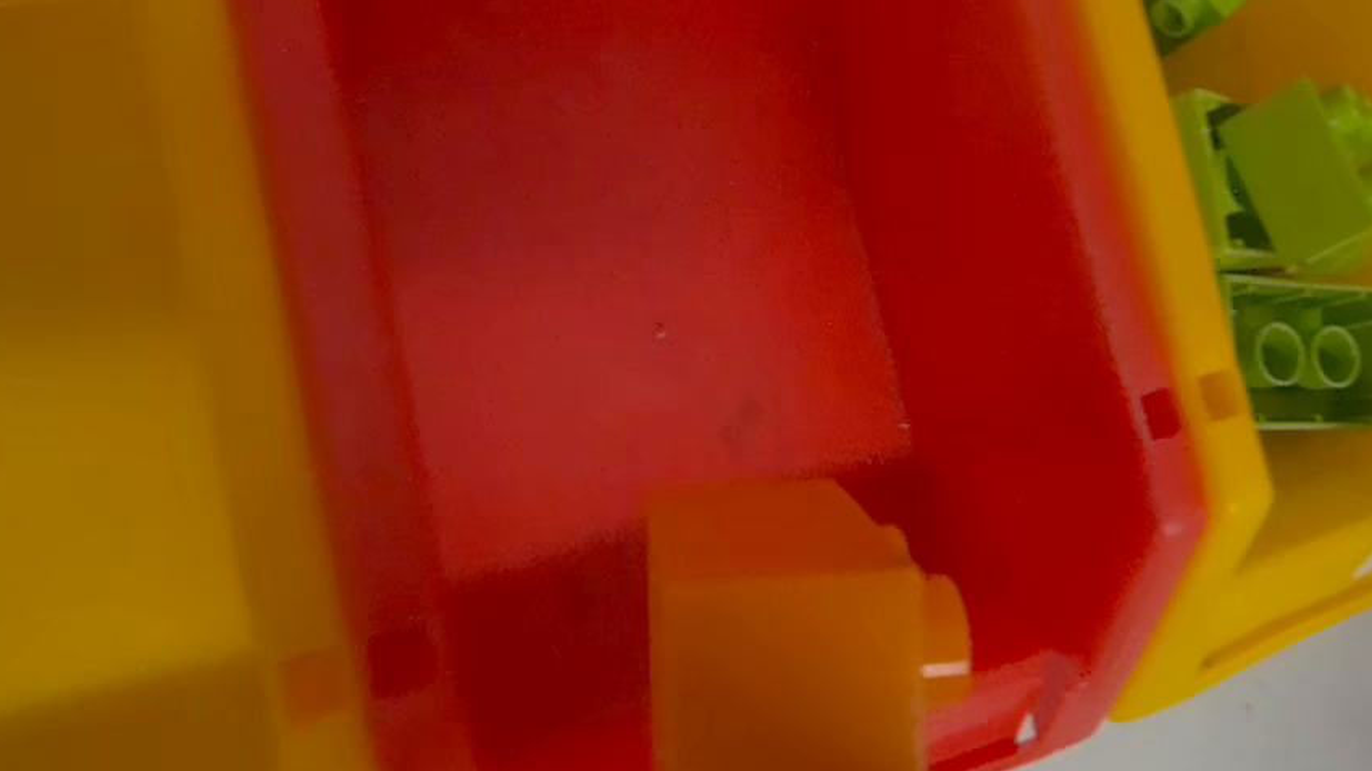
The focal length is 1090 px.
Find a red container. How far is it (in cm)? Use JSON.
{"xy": [690, 179], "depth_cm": 22.7}
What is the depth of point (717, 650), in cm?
7.8
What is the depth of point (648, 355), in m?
0.219
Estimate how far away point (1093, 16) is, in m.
0.174
